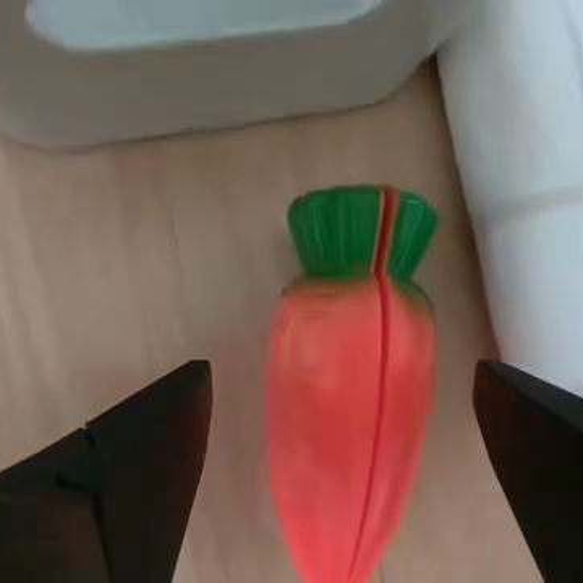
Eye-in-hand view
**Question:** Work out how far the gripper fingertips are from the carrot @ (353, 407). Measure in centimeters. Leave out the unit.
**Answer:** 0.8

